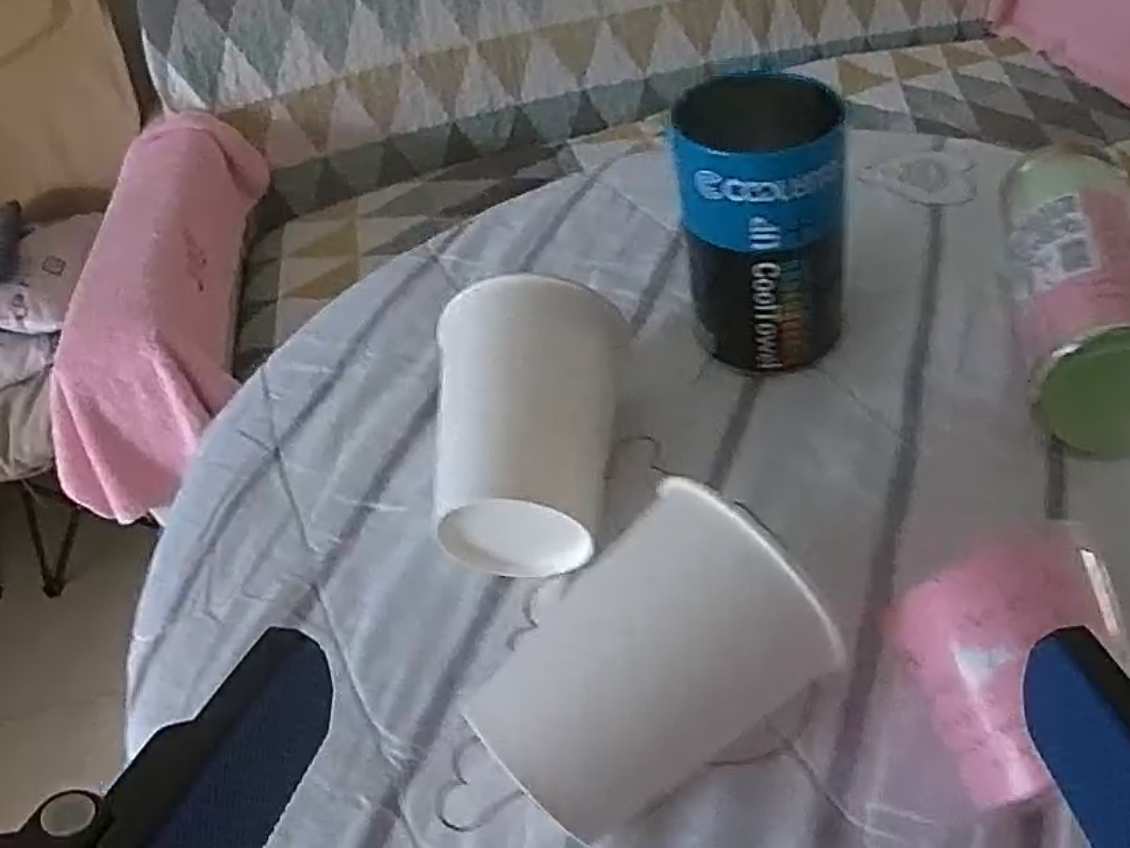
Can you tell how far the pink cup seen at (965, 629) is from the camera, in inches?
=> 7.8
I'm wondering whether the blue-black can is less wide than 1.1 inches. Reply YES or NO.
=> NO
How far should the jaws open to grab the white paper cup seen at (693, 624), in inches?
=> 2.3
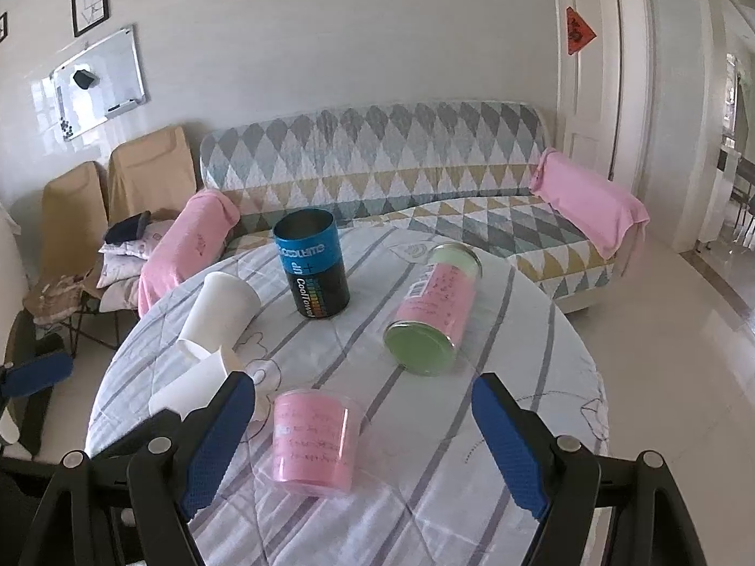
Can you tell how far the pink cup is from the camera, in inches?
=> 8.3
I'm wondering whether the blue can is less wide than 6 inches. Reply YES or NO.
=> YES
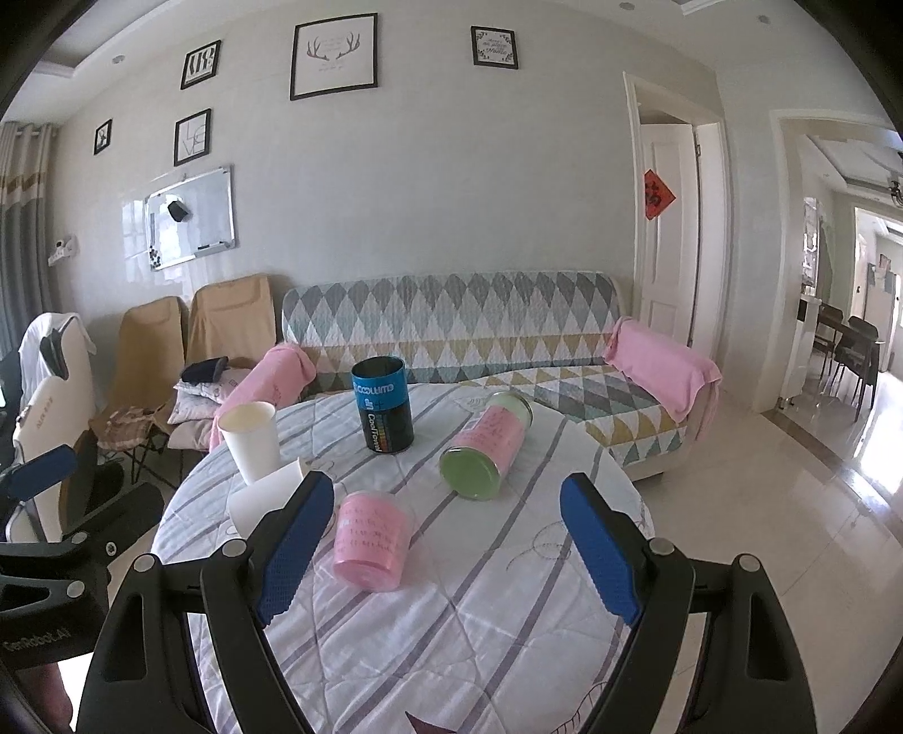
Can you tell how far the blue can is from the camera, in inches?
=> 15.0
